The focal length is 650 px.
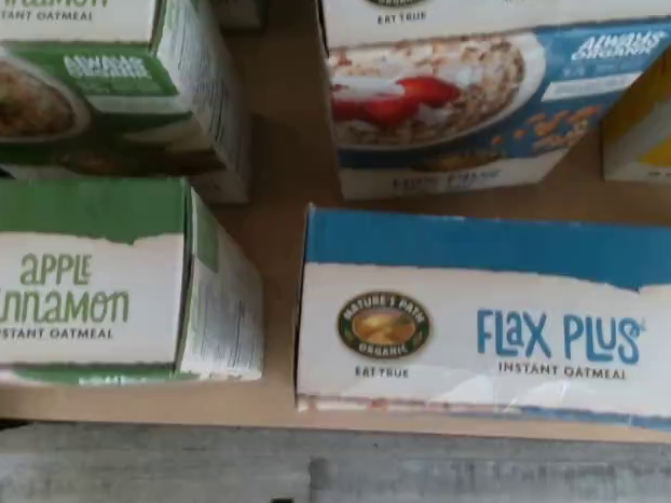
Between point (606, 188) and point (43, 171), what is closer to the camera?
point (43, 171)

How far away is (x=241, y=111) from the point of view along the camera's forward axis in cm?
38.3

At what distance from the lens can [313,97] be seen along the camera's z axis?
0.433m

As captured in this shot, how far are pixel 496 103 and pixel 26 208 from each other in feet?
0.599

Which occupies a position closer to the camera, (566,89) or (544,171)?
(566,89)

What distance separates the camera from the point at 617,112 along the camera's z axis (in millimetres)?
399

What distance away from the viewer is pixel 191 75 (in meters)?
0.268

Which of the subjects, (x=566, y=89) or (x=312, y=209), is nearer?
(x=312, y=209)

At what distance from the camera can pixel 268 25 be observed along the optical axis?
447 millimetres

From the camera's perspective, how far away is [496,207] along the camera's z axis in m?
0.417

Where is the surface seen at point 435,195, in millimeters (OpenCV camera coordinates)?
(63, -35, 410)

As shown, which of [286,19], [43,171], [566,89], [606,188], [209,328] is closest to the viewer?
[209,328]

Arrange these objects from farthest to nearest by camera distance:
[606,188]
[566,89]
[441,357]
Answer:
[606,188], [566,89], [441,357]

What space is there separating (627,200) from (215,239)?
0.938 feet

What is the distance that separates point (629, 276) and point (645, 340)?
20mm

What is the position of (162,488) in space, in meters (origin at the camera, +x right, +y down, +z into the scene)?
(-0.124, 0.170, 0.471)

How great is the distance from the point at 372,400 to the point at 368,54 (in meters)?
0.116

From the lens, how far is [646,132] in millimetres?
360

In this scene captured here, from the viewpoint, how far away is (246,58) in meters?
0.442

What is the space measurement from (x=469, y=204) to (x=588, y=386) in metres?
0.229

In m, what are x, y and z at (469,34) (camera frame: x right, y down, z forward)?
(0.045, -0.073, 0.221)

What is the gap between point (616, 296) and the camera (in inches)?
8.05

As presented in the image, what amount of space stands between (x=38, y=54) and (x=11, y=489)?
0.368 metres
